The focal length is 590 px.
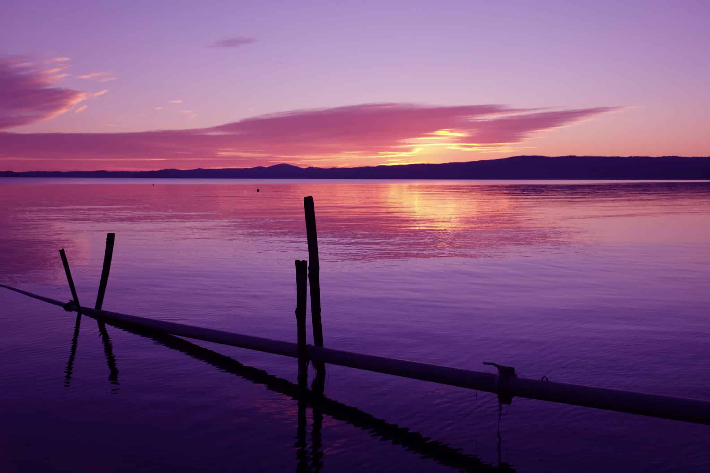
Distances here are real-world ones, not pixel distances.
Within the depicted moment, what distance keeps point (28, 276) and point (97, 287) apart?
14.0 feet

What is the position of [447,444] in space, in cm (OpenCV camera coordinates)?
(141, 318, 902)

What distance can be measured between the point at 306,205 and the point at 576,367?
6909 mm

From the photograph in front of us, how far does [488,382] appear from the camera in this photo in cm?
955

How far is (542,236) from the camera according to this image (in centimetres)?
3734

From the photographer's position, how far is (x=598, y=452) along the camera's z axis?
341 inches

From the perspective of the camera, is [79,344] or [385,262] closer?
[79,344]

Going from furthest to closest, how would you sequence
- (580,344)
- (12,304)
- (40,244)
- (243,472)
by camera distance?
(40,244)
(12,304)
(580,344)
(243,472)

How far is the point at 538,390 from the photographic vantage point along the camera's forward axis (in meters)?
9.12

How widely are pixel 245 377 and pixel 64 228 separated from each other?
3658 centimetres

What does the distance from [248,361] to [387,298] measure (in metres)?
7.40

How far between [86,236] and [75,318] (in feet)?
74.5

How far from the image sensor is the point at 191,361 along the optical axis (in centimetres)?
1359

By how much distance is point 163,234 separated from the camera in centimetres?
4016

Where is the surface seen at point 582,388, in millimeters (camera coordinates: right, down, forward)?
(3364, 2248, 8758)

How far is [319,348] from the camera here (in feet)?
40.3

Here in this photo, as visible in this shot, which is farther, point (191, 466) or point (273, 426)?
point (273, 426)

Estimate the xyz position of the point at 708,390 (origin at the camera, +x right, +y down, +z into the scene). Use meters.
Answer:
(6.47, 2.81, 10.83)

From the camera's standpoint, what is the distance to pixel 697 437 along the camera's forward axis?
9008 mm

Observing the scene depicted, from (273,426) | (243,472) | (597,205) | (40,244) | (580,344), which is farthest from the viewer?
(597,205)

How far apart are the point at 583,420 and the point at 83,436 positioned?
8076 millimetres

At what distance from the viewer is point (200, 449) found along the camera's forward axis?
8.92 metres

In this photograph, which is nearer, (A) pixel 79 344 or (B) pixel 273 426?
(B) pixel 273 426
